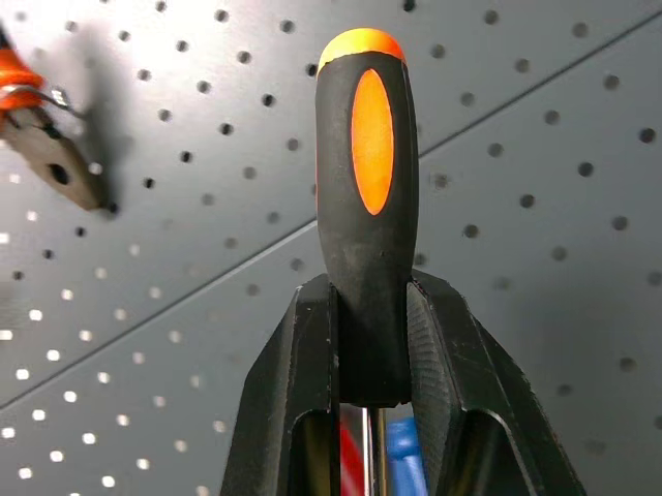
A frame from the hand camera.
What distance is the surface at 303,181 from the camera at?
Approximately 188 mm.

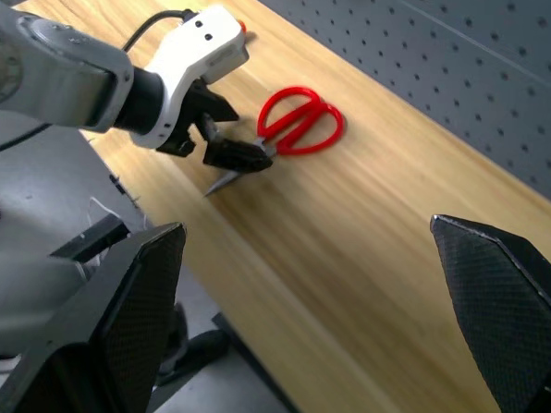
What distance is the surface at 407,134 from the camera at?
Approximately 380 mm.

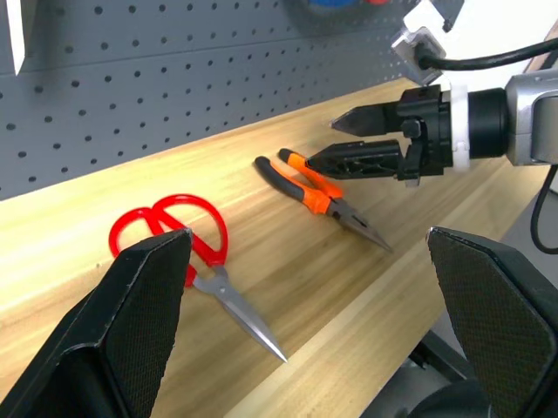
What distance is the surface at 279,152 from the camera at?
Approximately 382 mm.

